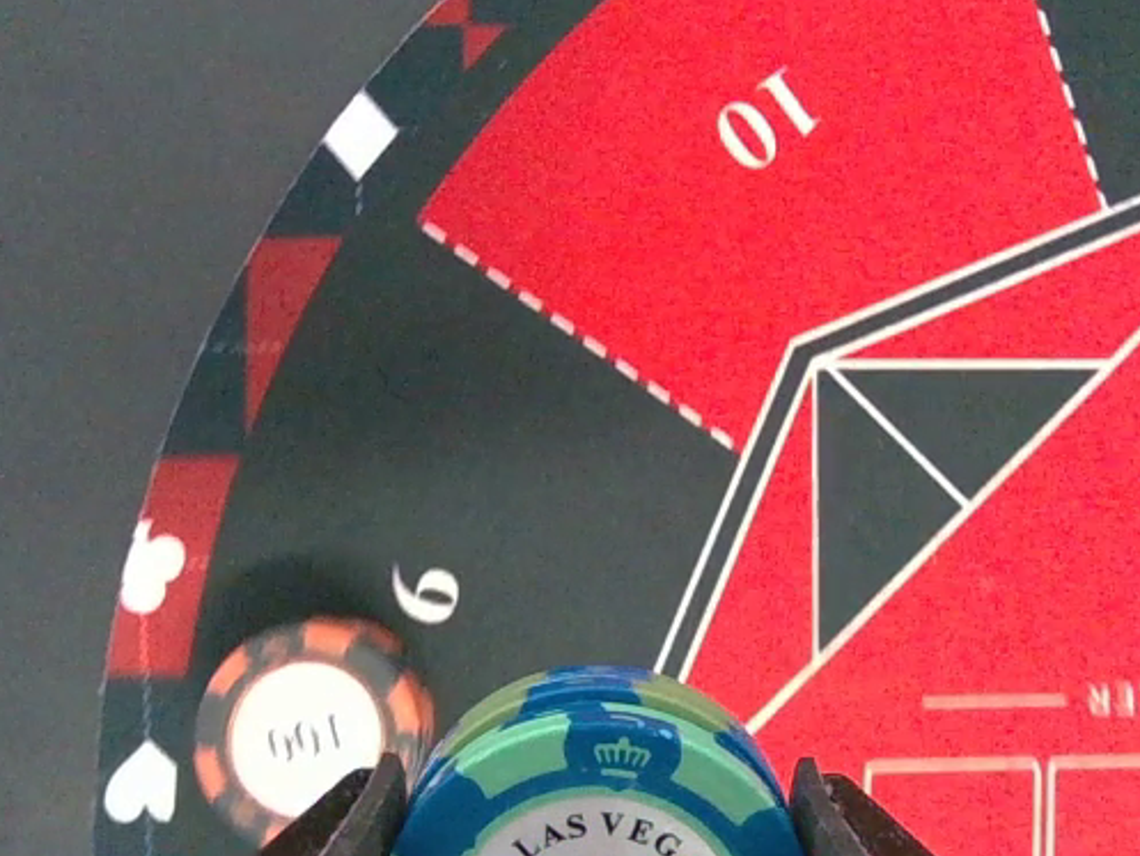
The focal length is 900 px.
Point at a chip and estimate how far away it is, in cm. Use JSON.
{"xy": [303, 707], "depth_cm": 15.8}
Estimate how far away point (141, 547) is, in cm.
17.5
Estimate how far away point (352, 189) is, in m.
0.174
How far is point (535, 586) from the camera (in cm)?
17.6
